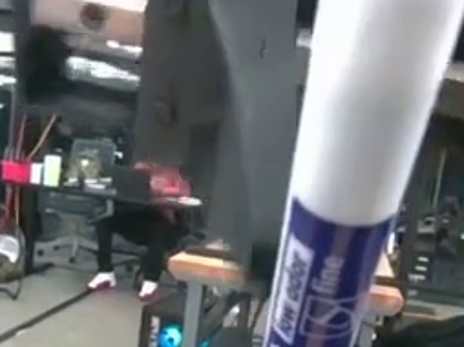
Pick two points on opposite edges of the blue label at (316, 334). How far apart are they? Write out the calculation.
Physical span ≈ 1.0 cm
Opposite edges: (270, 324), (355, 343)
Span in the image = √((355 − 270)² + (343 − 324)²) = 87 px
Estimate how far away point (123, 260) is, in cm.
452.7
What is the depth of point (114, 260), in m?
4.536
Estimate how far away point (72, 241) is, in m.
4.932
